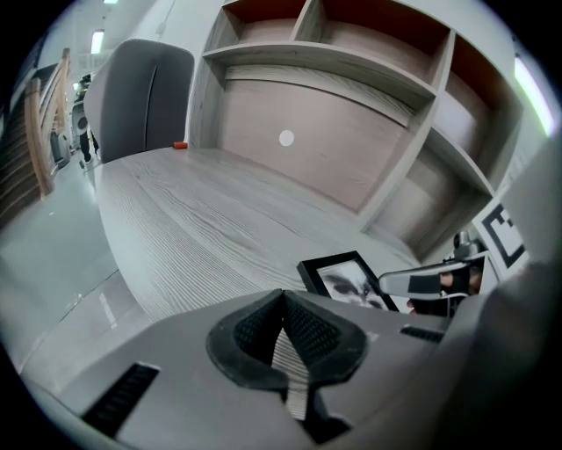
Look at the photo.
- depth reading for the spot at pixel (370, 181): 13in
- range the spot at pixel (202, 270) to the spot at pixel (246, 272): 2in
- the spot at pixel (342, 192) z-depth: 15in
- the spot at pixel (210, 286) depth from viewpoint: 4in
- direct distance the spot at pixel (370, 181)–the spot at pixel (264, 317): 16in
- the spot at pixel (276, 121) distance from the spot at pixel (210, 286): 18in
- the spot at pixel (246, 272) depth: 5in
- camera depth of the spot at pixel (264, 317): 3in
